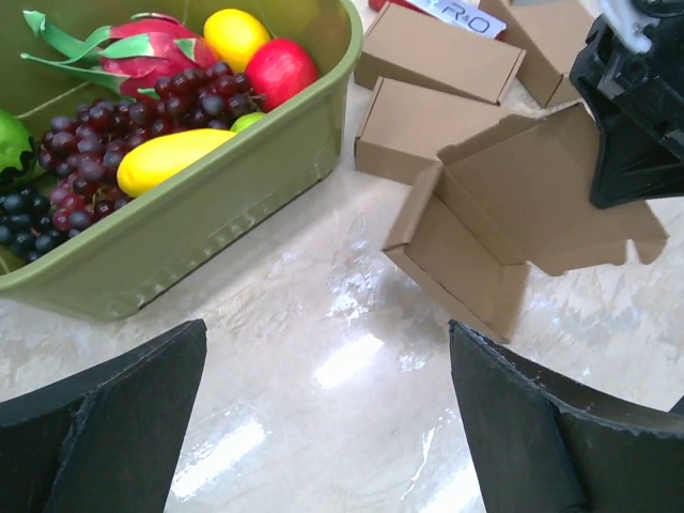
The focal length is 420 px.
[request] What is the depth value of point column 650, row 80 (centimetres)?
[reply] 17.8 centimetres, roughly.
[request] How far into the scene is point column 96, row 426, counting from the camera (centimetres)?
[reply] It's 8.2 centimetres away.
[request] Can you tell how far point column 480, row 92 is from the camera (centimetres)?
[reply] It's about 46.3 centimetres away.
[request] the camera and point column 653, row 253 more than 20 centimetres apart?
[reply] Yep.
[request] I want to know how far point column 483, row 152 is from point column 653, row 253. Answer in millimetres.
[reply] Straight line: 143 millimetres.
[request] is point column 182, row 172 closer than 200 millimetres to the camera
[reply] Nope.
